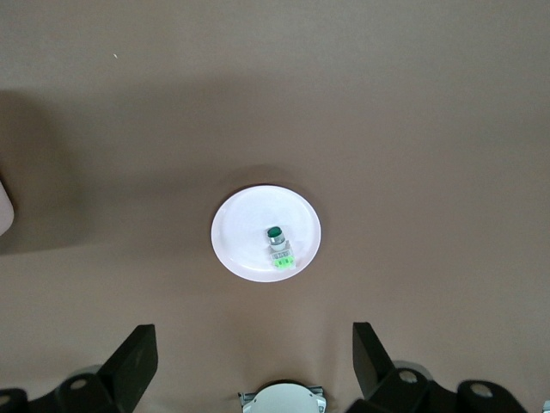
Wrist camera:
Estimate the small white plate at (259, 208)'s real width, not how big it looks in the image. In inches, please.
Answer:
approximately 7.3 inches
